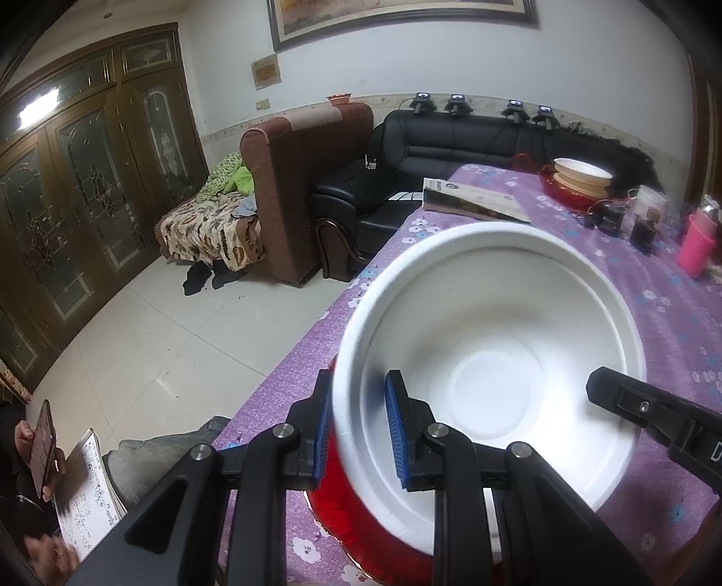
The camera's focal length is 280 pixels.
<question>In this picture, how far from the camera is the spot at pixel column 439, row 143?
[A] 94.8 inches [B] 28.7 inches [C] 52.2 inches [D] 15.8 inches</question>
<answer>[C]</answer>
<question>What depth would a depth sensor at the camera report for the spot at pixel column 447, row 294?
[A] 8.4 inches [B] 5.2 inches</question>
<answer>[B]</answer>
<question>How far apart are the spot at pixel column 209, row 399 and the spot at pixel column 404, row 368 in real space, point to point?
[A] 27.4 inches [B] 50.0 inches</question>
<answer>[B]</answer>
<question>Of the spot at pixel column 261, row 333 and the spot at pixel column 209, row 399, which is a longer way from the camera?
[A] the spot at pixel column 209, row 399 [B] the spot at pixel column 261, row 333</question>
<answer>[B]</answer>
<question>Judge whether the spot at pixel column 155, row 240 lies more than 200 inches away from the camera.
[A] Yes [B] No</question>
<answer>[B]</answer>
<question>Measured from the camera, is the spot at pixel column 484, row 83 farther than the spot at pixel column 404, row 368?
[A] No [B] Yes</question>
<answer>[B]</answer>
